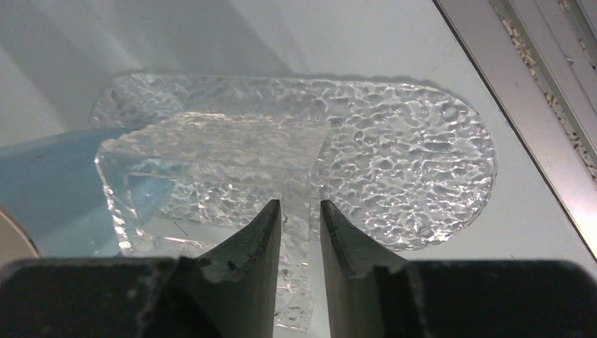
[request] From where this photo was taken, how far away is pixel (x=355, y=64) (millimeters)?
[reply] 181 millimeters
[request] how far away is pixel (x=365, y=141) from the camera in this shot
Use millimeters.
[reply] 197 millimeters
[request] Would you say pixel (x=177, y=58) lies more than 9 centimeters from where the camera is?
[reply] yes
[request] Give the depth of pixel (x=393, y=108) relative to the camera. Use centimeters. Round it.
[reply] 19 centimeters
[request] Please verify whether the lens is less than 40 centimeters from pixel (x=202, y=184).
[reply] yes
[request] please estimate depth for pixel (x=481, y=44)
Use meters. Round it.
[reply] 0.18 meters
